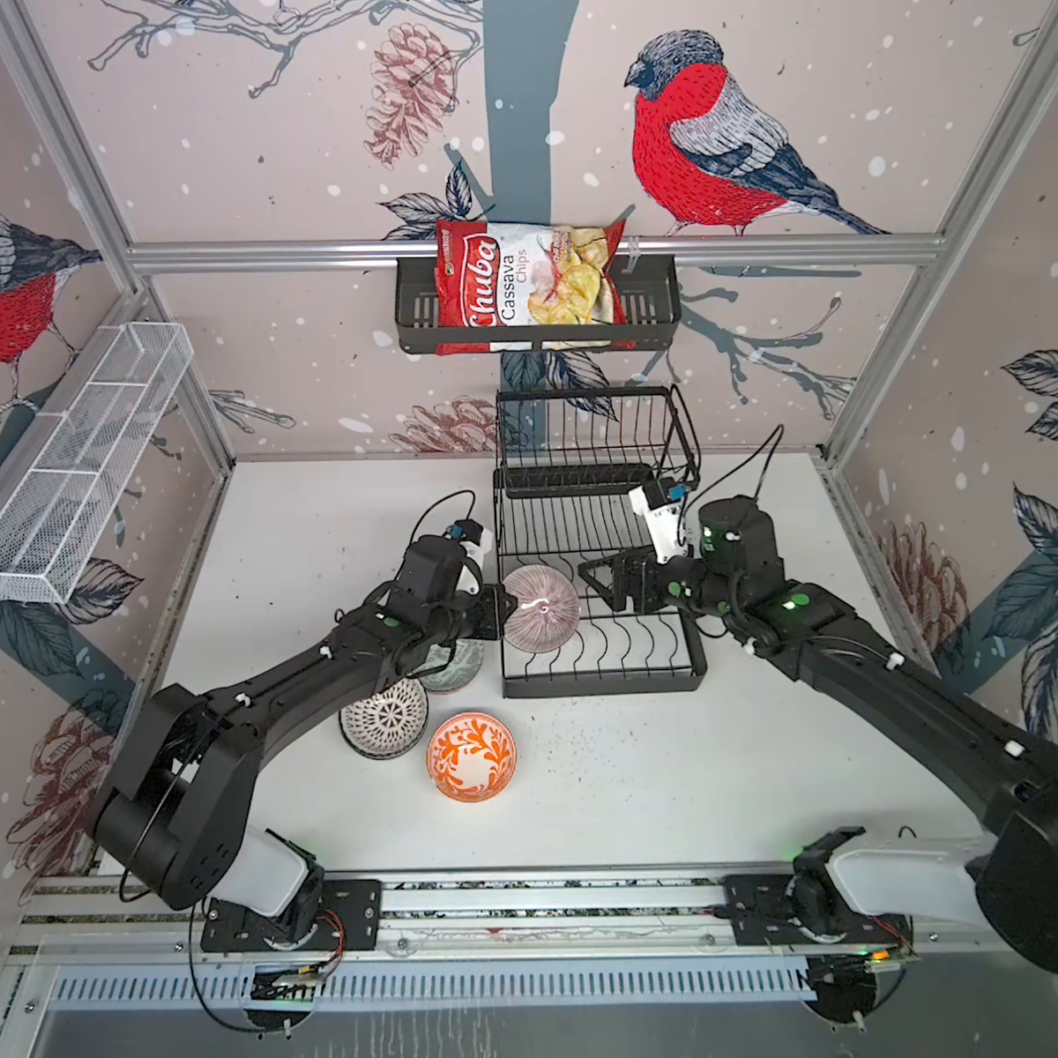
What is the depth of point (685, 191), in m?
0.910
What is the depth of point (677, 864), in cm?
79.8
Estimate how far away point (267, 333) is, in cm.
107.8
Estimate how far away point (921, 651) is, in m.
1.019
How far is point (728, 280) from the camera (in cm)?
102.4
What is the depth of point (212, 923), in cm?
73.9
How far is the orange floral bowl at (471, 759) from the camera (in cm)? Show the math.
Edges: (437, 725), (505, 793)
Physical size: about 12.2 cm
Apparent size = sqrt((505 - 437)^2 + (793 - 725)^2) = 96 px
Focal length: about 640 px
Distance from the camera = focal length * physical size / apparent size = 640 * 12.2 / 96 = 81.3 cm
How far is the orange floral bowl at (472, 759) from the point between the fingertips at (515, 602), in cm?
21.8
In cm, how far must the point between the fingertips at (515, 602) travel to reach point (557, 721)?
18.4
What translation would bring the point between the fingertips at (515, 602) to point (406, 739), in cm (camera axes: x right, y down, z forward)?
-14.2, 17.2, -3.9
